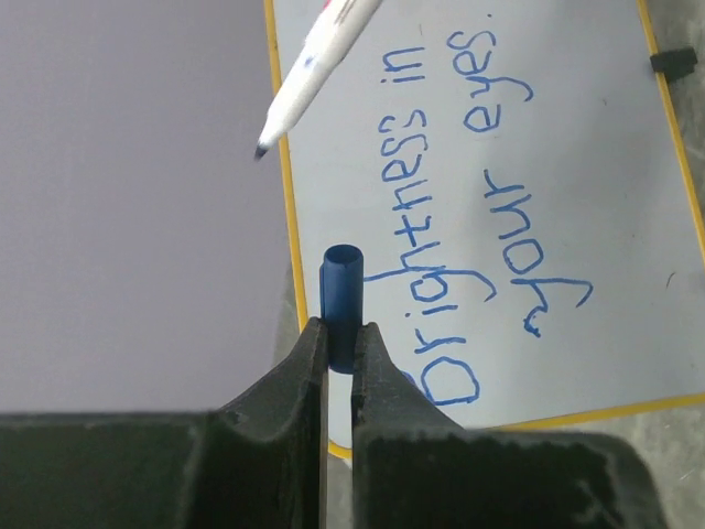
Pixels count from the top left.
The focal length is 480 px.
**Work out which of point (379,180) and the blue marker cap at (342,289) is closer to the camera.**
The blue marker cap at (342,289)

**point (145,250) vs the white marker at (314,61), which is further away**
Point (145,250)

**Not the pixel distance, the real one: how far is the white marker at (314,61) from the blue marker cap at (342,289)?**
5.8 cm

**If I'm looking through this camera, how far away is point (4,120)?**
50.6 cm

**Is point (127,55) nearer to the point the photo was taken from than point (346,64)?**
No

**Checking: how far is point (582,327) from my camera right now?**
30.0 cm

